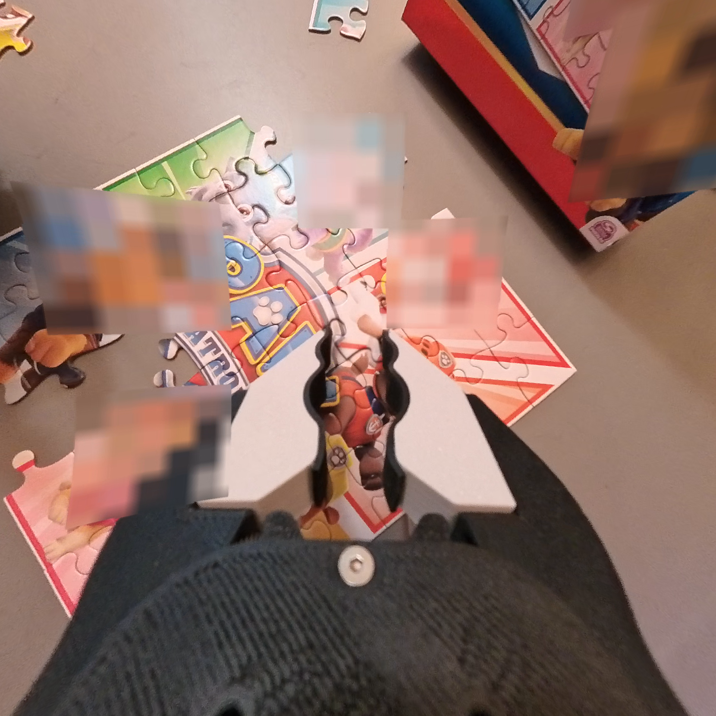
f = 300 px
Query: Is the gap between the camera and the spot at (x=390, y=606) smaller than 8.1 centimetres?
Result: yes
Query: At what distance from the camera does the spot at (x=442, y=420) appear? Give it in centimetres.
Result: about 8.3 centimetres
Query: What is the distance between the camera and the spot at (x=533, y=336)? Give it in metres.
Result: about 0.168 metres
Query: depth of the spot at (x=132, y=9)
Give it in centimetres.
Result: about 18.2 centimetres
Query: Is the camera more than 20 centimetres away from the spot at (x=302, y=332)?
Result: no
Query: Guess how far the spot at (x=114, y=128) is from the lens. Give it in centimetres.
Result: about 16.9 centimetres
